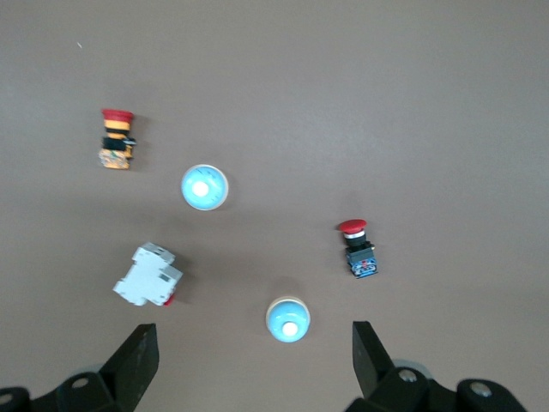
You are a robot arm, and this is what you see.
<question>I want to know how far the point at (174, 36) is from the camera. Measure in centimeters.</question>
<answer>Its depth is about 45.0 cm.</answer>
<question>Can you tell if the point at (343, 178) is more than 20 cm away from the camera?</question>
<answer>yes</answer>
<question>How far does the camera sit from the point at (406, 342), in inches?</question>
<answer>It's roughly 20.1 in from the lens.</answer>
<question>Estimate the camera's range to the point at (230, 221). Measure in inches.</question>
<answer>Somewhere near 19.0 in.</answer>
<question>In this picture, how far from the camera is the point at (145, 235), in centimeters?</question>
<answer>Close to 48.1 cm.</answer>
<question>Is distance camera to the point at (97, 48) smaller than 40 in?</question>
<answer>yes</answer>
